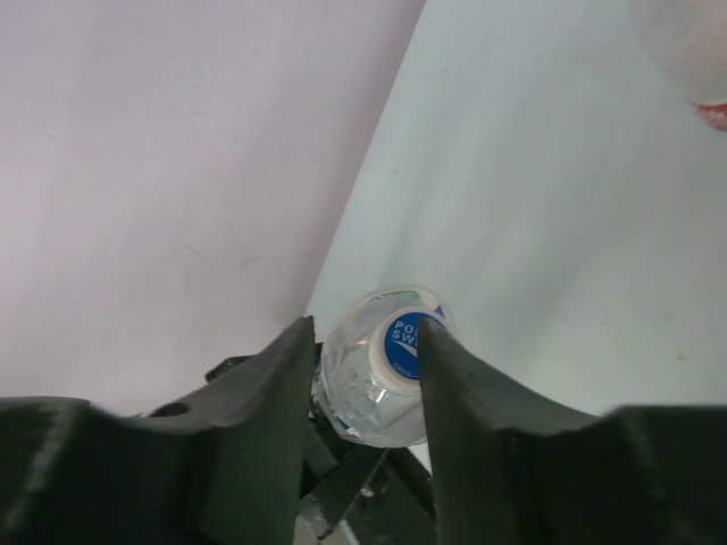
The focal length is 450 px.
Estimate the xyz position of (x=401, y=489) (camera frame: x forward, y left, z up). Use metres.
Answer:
(0.548, -0.041, -0.266)

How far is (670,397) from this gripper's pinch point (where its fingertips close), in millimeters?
323

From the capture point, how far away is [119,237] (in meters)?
0.697

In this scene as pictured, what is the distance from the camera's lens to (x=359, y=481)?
27.2 cm

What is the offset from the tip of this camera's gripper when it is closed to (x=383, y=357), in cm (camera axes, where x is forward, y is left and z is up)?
(1.6, -0.7, -1.3)

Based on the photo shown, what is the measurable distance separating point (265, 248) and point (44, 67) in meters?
0.407

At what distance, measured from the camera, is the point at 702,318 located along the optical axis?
343 millimetres

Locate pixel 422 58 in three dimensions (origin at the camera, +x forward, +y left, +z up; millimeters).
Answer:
(724, -88, 356)

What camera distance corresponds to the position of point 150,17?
618mm

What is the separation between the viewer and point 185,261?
762 mm

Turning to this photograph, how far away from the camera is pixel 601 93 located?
45.5 centimetres

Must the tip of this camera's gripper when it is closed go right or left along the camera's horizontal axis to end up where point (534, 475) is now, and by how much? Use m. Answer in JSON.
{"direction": "right", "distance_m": 0.020}

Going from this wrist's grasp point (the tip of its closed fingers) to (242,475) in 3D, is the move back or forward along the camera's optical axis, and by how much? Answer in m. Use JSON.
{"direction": "back", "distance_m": 0.086}

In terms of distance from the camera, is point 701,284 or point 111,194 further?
point 111,194

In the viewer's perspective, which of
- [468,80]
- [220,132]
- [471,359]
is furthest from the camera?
[220,132]

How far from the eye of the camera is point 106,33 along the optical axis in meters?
0.599

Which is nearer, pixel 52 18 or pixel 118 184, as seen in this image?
pixel 52 18

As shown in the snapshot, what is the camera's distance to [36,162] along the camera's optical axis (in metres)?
0.610

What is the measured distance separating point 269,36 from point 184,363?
0.591 m

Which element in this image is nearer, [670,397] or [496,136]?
[670,397]

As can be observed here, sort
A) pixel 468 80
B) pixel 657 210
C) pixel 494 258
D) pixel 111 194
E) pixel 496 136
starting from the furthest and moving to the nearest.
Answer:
1. pixel 111 194
2. pixel 468 80
3. pixel 496 136
4. pixel 494 258
5. pixel 657 210

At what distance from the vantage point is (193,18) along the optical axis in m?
0.644

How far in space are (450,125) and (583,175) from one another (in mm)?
237

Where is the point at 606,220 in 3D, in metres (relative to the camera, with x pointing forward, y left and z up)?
(0.423, -0.228, 0.052)

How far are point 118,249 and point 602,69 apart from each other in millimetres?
708

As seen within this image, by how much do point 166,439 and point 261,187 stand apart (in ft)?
2.549

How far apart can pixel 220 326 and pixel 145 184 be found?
28.9 cm
